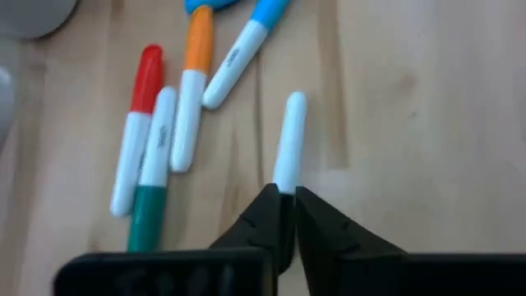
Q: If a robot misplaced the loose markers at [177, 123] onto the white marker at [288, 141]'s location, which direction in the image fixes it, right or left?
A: left
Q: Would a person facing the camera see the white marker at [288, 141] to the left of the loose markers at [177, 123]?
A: yes
